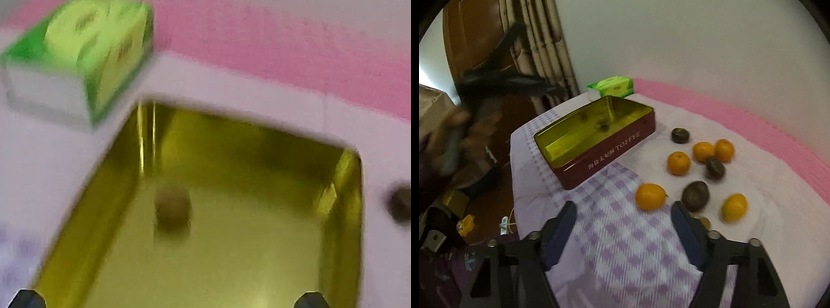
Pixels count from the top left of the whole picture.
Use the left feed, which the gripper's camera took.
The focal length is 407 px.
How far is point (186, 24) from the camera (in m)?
0.459
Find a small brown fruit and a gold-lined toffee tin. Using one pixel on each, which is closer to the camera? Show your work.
Small brown fruit: pixel (172, 206), depth ~ 28.1 cm
Gold-lined toffee tin: pixel (354, 242), depth ~ 24.3 cm
Comparison: 24.3 < 28.1
Closer: gold-lined toffee tin
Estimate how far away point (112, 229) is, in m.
0.292
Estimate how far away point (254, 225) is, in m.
0.294
